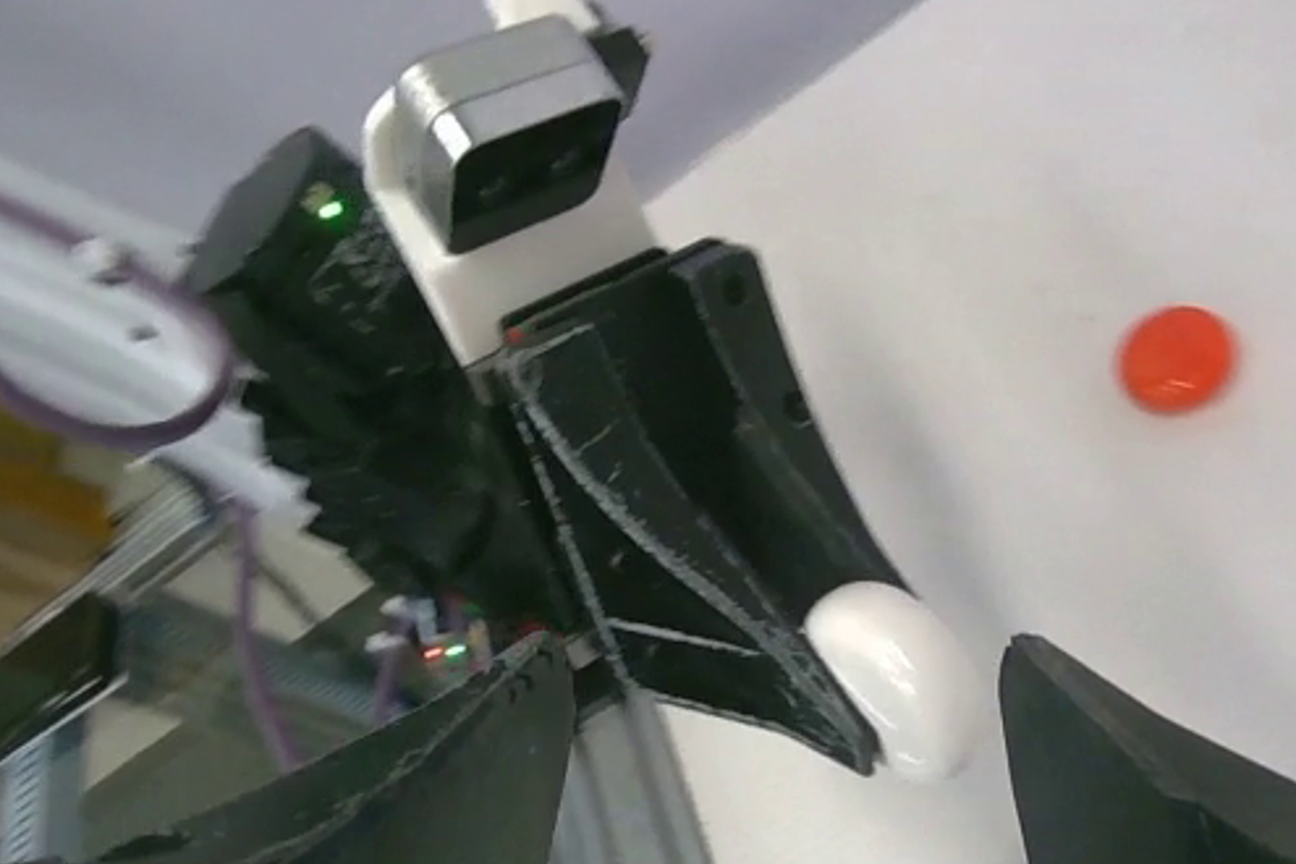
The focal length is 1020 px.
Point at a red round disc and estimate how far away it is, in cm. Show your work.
Location: (1176, 360)
Edges: (1116, 360), (1239, 360)
Apparent size = 1239 - 1116 = 123 px
Physical size ~ 5.0 cm
Depth = focal length * physical size / apparent size = 1020 * 5.0 / 123 = 41.5 cm
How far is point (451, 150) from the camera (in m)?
0.194
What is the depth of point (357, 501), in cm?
36.6
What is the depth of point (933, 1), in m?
0.639
